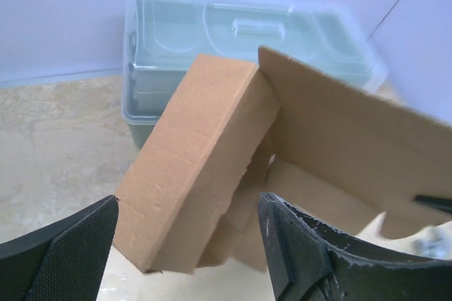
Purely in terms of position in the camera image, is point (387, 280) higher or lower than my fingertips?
Point (387, 280) is lower in the camera image.
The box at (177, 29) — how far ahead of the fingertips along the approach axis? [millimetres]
About 304 millimetres along the axis.
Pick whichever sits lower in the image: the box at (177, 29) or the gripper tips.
The gripper tips are lower in the image.
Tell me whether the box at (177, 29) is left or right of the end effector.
Pretty sure it's left.
